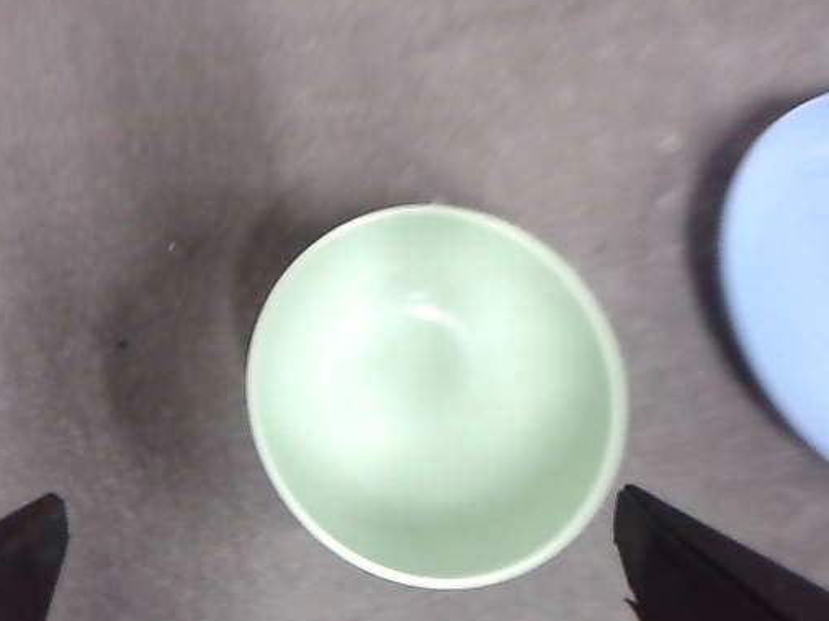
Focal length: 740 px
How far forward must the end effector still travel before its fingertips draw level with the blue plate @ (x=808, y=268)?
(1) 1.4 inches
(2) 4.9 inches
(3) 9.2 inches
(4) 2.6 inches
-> 3
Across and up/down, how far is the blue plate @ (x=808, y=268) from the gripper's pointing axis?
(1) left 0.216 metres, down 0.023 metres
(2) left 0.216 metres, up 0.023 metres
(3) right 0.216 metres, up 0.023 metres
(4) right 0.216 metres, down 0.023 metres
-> 4
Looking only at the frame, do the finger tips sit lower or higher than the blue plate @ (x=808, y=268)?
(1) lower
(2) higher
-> 1
